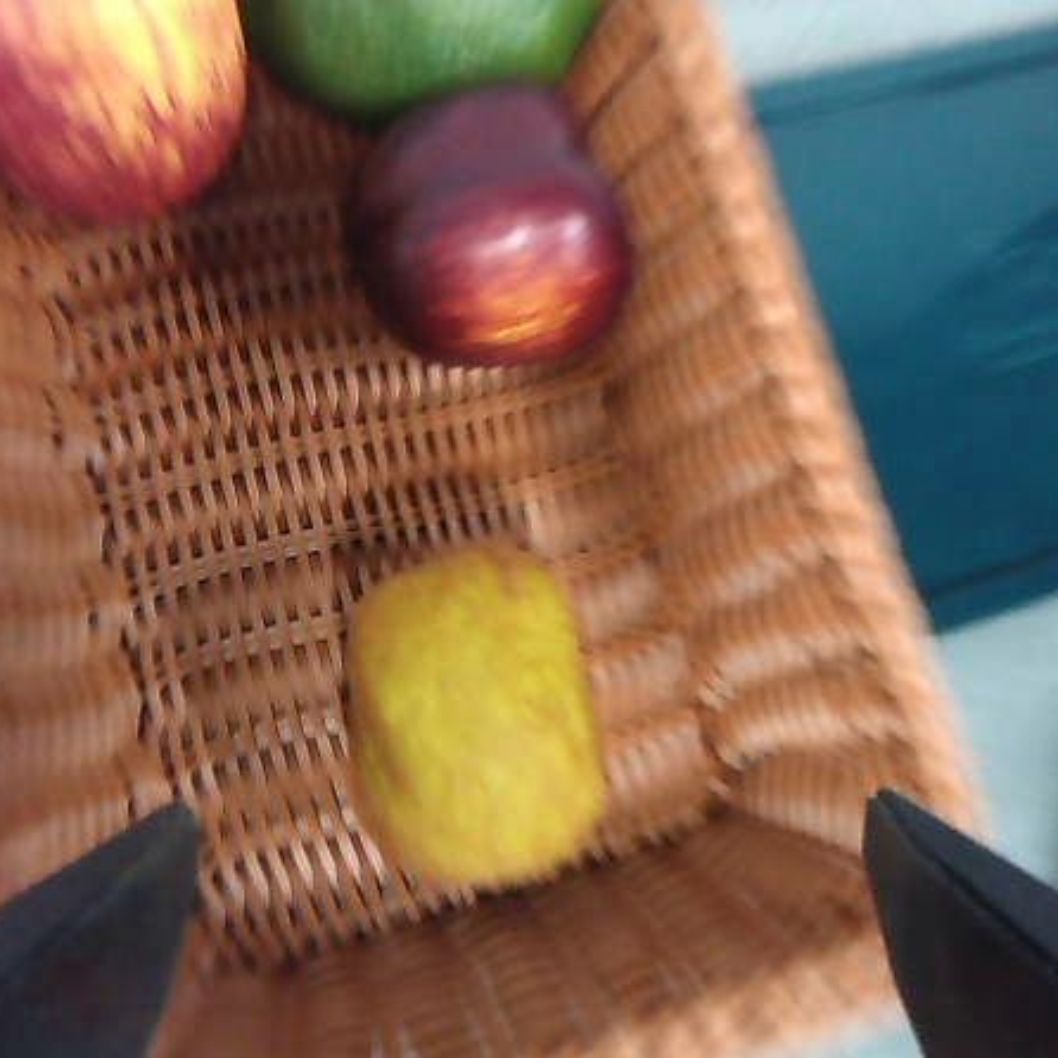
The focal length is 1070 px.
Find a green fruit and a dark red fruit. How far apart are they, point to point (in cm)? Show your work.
Green fruit: pixel (411, 34), depth ≈ 24.2 cm
Dark red fruit: pixel (489, 224), depth ≈ 22.6 cm
Offset across the image ≈ 5.0 cm
Depth offset = 24.2 - 22.6 = 1.6 cm
Total distance = √(offset across the image² + depth offset²) = √(5.0² + 1.6²) = 5.2 cm
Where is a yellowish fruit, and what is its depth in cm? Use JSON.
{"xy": [470, 710], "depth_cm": 21.0}
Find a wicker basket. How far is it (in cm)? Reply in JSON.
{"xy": [708, 591], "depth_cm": 26.0}
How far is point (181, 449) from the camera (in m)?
0.261
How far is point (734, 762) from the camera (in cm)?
26.2
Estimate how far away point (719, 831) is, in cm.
25.7
